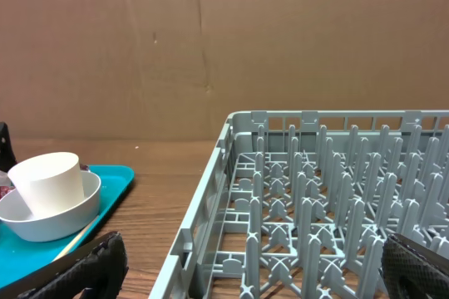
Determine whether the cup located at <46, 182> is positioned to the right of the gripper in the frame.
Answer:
Nope.
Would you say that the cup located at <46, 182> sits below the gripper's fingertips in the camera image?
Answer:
Nope.
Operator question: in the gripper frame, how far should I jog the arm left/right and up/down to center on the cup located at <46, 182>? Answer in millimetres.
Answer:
Left 254 mm, then down 103 mm.
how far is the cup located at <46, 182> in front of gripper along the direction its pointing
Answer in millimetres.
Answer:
207 mm.
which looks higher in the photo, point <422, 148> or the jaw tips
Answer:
Point <422, 148>.
